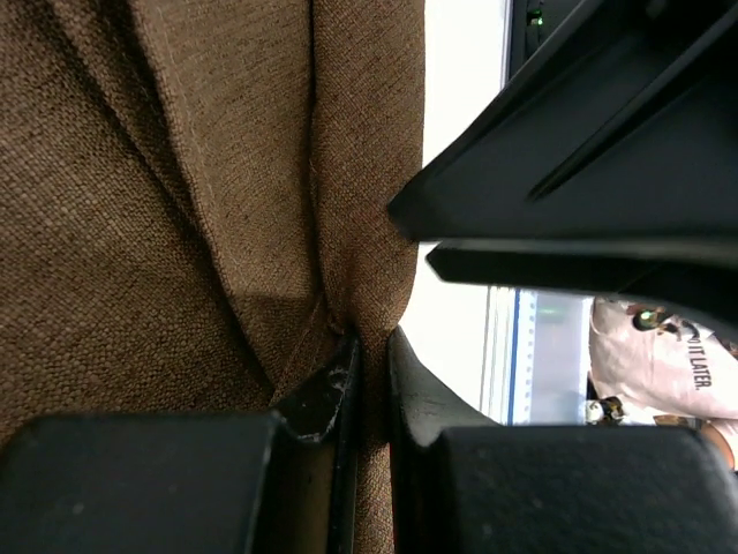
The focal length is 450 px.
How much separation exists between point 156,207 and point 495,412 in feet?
0.923

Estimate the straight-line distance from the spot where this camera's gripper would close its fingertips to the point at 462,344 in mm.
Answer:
128

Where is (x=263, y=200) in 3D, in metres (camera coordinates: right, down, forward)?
(-0.029, -0.020, 0.117)

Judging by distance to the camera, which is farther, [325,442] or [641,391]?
[641,391]

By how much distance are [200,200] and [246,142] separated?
0.025 meters

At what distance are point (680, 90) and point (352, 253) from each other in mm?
88

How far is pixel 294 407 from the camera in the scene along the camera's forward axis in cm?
8.4

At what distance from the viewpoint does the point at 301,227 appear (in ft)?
0.437

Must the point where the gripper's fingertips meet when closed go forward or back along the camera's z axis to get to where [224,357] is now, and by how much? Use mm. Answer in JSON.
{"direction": "back", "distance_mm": 40}

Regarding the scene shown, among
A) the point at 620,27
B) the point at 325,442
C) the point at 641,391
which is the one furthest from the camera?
the point at 641,391

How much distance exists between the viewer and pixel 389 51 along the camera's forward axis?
5.44 inches

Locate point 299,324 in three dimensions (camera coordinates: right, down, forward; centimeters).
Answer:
(-2.2, 1.3, 13.3)

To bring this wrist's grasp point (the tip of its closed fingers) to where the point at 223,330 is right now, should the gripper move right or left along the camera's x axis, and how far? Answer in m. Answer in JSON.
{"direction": "left", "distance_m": 0.035}

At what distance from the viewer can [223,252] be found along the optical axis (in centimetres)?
10.1

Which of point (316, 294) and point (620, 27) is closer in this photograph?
point (620, 27)

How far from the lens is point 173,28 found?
0.082 m

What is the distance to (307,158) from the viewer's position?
13.5 centimetres

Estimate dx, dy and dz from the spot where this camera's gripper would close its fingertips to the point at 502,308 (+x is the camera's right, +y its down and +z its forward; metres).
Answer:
(0.094, 0.003, 0.179)

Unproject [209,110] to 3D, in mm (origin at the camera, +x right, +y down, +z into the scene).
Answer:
(-35, -35, 94)

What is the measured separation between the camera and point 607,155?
0.097 meters

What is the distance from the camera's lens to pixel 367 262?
134 mm

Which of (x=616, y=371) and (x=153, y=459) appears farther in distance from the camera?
(x=616, y=371)

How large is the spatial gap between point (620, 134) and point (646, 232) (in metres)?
0.022

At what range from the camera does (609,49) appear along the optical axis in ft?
0.330

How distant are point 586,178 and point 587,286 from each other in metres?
0.059

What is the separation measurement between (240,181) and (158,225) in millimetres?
23

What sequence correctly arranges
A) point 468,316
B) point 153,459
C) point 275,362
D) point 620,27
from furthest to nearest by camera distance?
point 468,316
point 275,362
point 620,27
point 153,459
